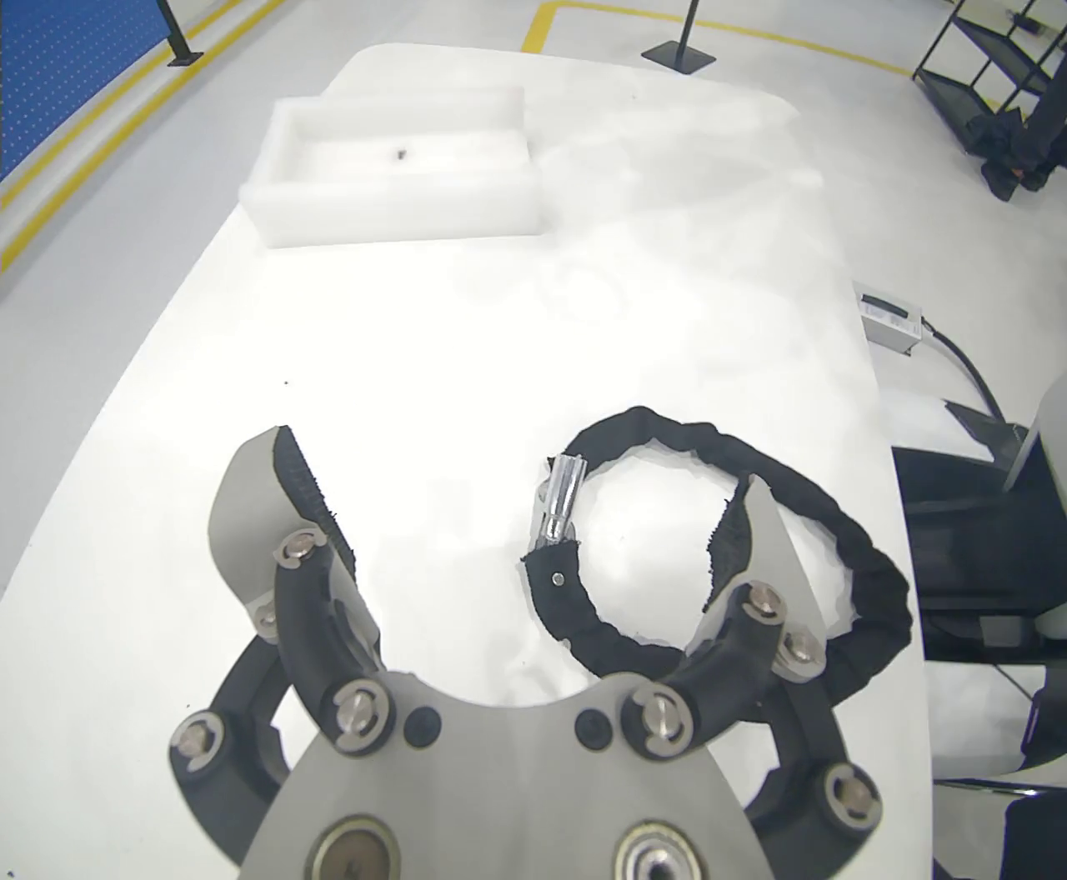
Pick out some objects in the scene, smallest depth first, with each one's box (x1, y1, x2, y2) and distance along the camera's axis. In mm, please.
- black chain bike lock: [523, 407, 912, 705], 216 mm
- white plastic tray: [240, 88, 541, 247], 386 mm
- white power adapter box: [853, 281, 923, 354], 1071 mm
- black post stand: [642, 0, 716, 75], 1789 mm
- black post stand: [157, 0, 203, 67], 1796 mm

